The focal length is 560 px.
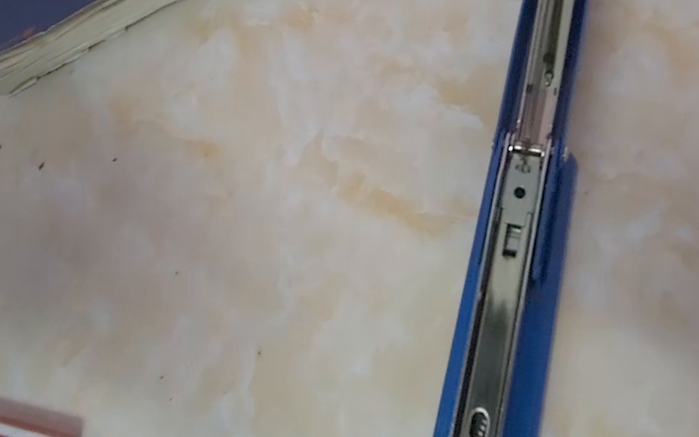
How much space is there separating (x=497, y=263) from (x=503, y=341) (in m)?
0.023

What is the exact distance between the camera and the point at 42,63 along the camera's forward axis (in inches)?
12.31

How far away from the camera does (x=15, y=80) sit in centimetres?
31.9

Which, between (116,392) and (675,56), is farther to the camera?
(116,392)

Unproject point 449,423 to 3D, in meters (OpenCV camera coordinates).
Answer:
(0.035, 0.064, 0.196)

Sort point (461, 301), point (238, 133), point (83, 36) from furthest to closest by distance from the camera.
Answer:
point (83, 36), point (238, 133), point (461, 301)

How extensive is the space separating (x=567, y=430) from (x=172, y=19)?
25.4cm

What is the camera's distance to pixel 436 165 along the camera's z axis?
0.743 ft

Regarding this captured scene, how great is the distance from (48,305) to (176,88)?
0.373 feet

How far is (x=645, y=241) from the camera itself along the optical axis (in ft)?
0.626

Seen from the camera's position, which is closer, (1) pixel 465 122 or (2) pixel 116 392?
(1) pixel 465 122

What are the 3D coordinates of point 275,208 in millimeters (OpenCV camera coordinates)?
(-31, -5, 253)

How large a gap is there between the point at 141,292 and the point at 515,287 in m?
0.173

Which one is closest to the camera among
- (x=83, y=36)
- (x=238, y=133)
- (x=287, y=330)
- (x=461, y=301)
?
(x=461, y=301)

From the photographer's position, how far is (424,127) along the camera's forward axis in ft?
0.758

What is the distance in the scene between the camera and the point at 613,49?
20.4 cm

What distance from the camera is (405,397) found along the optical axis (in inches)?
8.58

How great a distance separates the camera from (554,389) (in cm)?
19.7

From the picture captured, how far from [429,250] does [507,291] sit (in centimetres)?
4.5

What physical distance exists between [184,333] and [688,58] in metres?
0.231

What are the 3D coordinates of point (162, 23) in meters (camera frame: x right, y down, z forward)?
(-0.095, -0.095, 0.297)

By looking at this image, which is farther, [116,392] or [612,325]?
[116,392]

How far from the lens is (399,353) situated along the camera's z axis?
0.221 m
